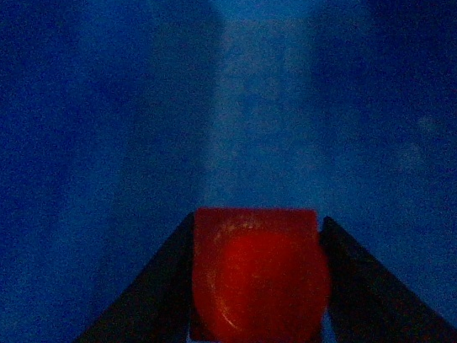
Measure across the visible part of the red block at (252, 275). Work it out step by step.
Physical span ≈ 3.1 cm
Opposite edges: (193, 274), (328, 277)
Span in the image = sqrt((328 - 193)^2 + (277 - 274)^2) = 135 px
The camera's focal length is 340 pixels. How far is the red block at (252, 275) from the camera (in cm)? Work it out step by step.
Distance = focal length * physical span / span in the image = 340 * 3.1 / 135 = 7.8 cm
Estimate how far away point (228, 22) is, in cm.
30.3
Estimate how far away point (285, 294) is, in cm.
7.4
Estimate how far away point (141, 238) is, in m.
0.225
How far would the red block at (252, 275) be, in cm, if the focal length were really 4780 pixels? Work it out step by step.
Distance = focal length * physical span / span in the image = 4780 * 3.1 / 135 = 109.8 cm
